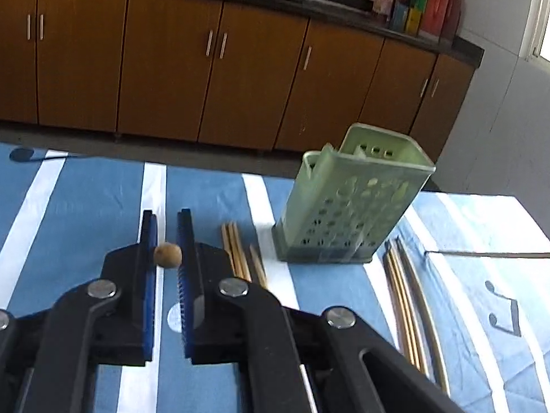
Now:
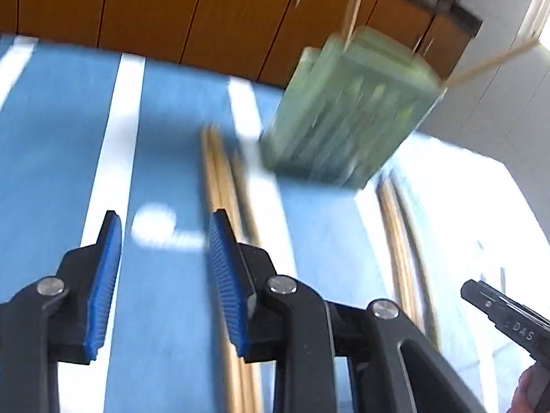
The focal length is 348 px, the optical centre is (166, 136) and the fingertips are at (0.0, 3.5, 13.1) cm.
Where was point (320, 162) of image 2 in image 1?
[328, 243]
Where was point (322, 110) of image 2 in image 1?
[324, 205]
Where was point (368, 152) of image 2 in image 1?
[371, 228]
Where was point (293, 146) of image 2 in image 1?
[302, 235]
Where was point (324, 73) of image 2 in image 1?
[323, 175]
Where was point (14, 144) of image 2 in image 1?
[59, 254]
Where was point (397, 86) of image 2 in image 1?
[389, 174]
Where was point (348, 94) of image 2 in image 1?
[345, 189]
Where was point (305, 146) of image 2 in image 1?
[313, 233]
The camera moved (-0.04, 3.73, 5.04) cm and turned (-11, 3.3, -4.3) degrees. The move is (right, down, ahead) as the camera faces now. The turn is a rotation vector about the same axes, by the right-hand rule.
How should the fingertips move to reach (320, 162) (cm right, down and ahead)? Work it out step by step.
Same point in image 1: (328, 243)
Lens distortion: too large to triangulate
Estimated depth ≈ 30.9 cm
Right of the camera ≈ 14.7 cm
Down from the camera ≈ 2.5 cm
Offset = (right, down, depth) - fingertips = (14.7, 2.5, 30.9) - (0.0, 3.5, 13.1) = (14.7, -1.0, 17.8) cm
Between the fingers? no
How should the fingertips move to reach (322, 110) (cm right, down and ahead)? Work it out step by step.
Same point in image 1: (324, 205)
Lens distortion: too large to triangulate
Estimated depth ≈ 26.7 cm
Right of the camera ≈ 12.9 cm
Down from the camera ≈ -2.1 cm
Offset = (right, down, depth) - fingertips = (12.9, -2.1, 26.7) - (0.0, 3.5, 13.1) = (12.9, -5.6, 13.6) cm
Between the fingers? no
